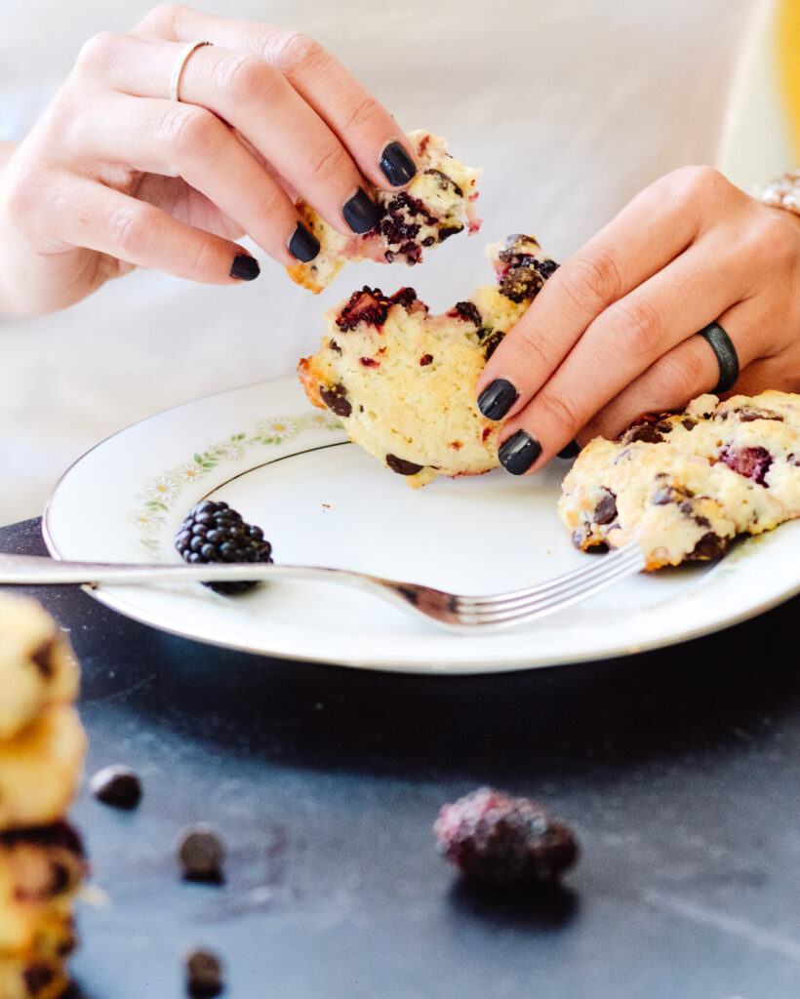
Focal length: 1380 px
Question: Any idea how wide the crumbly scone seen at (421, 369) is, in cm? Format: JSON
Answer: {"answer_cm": 6.3}

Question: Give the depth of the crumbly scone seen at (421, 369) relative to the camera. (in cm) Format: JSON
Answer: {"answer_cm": 39.2}

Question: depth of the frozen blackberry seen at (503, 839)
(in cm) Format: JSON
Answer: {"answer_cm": 26.4}

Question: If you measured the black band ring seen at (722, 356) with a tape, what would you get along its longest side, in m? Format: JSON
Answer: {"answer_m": 0.019}

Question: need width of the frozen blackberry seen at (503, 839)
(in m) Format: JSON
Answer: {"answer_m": 0.017}

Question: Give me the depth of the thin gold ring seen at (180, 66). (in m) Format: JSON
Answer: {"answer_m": 0.364}

